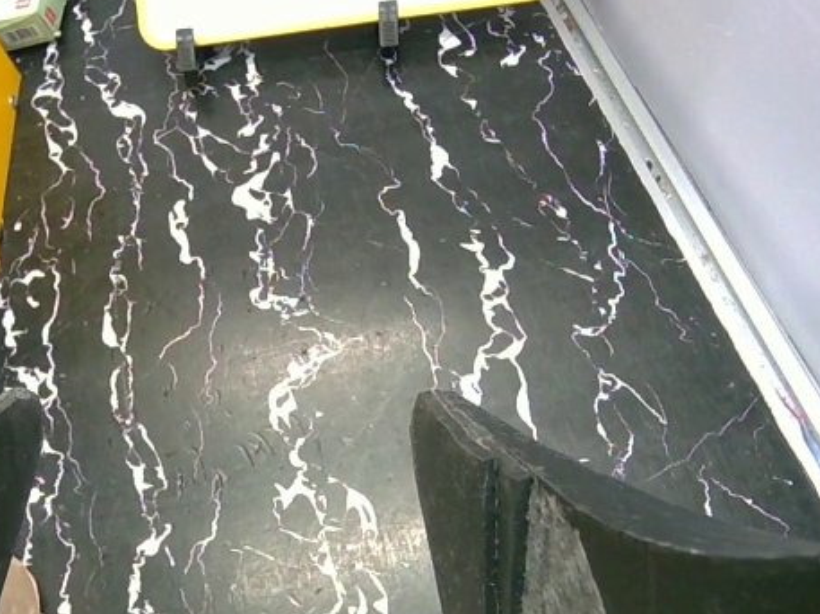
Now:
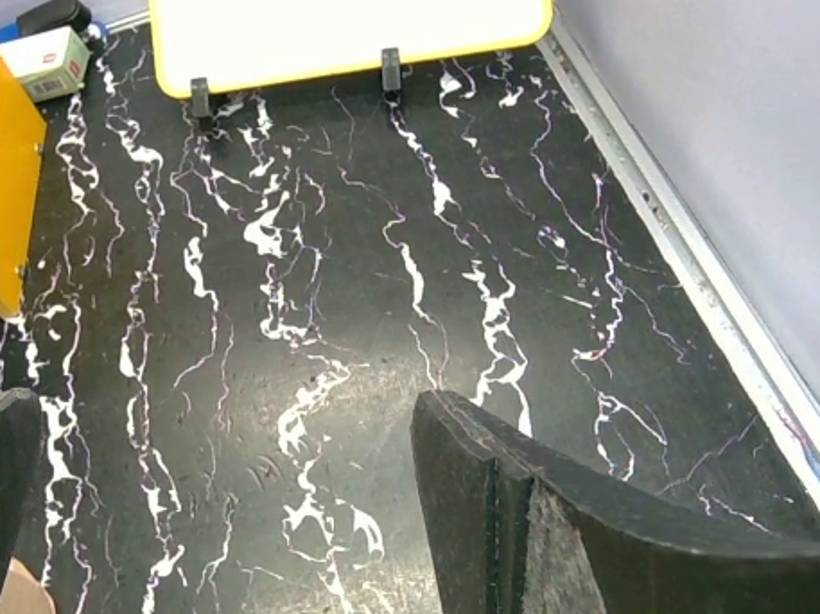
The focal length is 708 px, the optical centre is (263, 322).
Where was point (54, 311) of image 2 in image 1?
[32, 276]
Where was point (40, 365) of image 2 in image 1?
[18, 333]
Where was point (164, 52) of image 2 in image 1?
[146, 0]
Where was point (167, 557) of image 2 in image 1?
[154, 536]
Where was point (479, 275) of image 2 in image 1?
[478, 245]
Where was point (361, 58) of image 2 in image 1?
[356, 11]
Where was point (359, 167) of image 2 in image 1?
[353, 128]
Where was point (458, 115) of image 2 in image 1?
[457, 75]
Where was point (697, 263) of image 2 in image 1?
[700, 235]
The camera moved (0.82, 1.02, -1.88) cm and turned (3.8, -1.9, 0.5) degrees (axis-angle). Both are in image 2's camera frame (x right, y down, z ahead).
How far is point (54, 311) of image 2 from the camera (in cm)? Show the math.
Same point in image 1: (32, 276)
Lens distortion: small
Corrected for the turn = (32, 276) rotated by (-3.8, 1.9, -0.5) degrees = (58, 325)
Disparity in y = 325 - 311 = 14 px
Pixels from centre = 325 - 322 = 3 px
Depth = (focal length · move down - pixels from centre · move ahead) / disparity = (708 · 1.02 - 3 · (-1.88)) / 14 = (722.16 - (-5.64)) / 14 = 727.8 / 14 = 52.0 cm
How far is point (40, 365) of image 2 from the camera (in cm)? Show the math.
Same point in image 1: (18, 333)
Lens distortion: small
Corrected for the turn = (18, 333) rotated by (-3.8, 1.9, -0.5) degrees = (44, 382)
Disparity in y = 382 - 365 = 17 px
Pixels from centre = 382 - 322 = 60 px
Depth = (focal length · move down - pixels from centre · move ahead) / disparity = (708 · 1.02 - 60 · (-1.88)) / 17 = (722.16 - (-112.8)) / 17 = 834.96 / 17 = 49.1 cm
